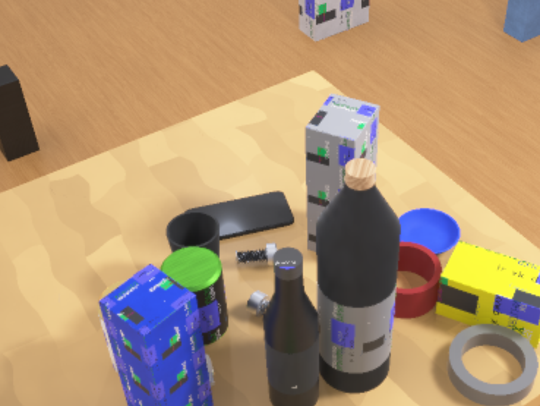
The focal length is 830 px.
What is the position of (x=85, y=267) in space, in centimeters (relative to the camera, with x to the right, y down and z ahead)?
(-25.4, 8.9, 116.1)

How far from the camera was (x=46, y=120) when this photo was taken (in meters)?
2.585

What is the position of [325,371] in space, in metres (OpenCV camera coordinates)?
(0.066, 0.200, 0.985)

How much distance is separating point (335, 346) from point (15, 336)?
42.2 centimetres

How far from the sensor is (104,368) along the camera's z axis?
3.382ft

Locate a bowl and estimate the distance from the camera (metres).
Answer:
[429,229], 1.179 metres

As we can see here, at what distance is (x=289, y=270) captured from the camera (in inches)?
32.48

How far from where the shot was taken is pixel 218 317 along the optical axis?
102.7 cm

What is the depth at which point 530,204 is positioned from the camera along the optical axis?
220.6 centimetres

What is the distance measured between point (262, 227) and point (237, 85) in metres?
1.549

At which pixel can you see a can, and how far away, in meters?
(204, 283), 0.979 meters

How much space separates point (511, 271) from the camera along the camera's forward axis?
1020mm

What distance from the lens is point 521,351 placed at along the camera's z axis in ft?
3.245

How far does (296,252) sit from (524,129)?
178.8 cm

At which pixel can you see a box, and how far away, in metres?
(496, 290), 0.998 metres

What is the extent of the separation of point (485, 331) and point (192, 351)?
1.203 feet

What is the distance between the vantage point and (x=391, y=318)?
0.927 meters
